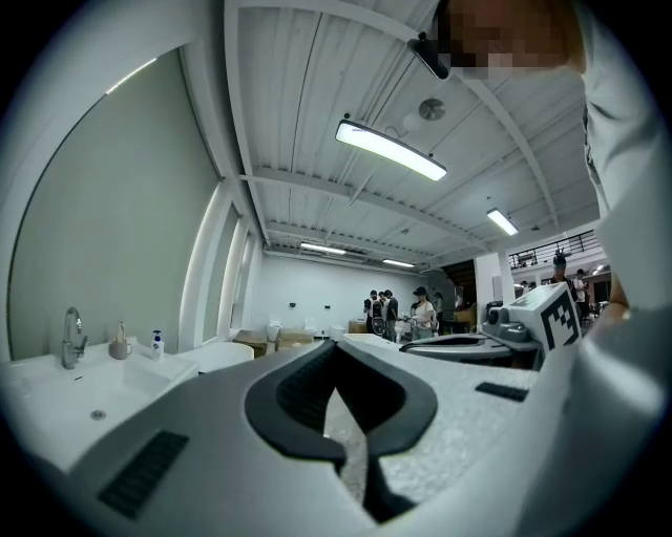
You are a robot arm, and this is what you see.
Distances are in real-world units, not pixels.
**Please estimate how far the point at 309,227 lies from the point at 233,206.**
about 175.9cm

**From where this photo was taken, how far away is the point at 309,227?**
about 365.1cm

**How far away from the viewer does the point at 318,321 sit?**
about 455.1cm

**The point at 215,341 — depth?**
about 197.9cm

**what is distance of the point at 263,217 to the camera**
about 296.1cm

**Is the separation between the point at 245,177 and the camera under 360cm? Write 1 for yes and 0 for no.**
1

